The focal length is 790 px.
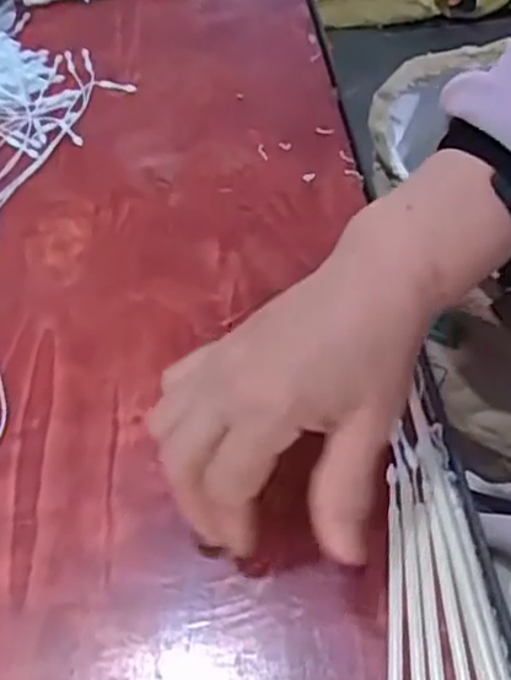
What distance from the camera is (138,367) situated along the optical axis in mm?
442

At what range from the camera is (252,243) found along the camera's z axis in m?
0.495

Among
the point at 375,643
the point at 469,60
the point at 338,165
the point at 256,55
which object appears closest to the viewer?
the point at 375,643

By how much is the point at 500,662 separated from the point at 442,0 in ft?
5.710

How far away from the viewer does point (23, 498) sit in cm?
40.4

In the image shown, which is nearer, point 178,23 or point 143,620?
point 143,620

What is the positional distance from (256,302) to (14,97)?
0.289 metres

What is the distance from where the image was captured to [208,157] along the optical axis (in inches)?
21.69

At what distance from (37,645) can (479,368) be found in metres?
0.461

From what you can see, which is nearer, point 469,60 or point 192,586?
point 192,586

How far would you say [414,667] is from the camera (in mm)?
336

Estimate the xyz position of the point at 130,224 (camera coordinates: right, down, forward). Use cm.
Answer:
(-8.3, -7.7, 52.2)

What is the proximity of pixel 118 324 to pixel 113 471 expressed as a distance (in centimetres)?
9.3

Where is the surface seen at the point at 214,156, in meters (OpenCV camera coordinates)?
(-0.029, -0.130, 0.550)

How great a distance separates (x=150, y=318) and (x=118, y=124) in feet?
0.645

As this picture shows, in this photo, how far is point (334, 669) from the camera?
1.117ft

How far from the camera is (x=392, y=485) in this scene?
387 millimetres

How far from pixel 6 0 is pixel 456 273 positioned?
553 millimetres

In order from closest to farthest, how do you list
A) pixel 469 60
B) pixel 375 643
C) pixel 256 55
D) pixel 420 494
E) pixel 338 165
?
pixel 375 643 < pixel 420 494 < pixel 338 165 < pixel 256 55 < pixel 469 60

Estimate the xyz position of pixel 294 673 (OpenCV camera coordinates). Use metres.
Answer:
(0.016, 0.135, 0.342)

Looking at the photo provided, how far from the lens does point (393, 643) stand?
0.343m

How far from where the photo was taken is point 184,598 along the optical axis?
0.371m

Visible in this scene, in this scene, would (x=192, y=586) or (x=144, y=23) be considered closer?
(x=192, y=586)
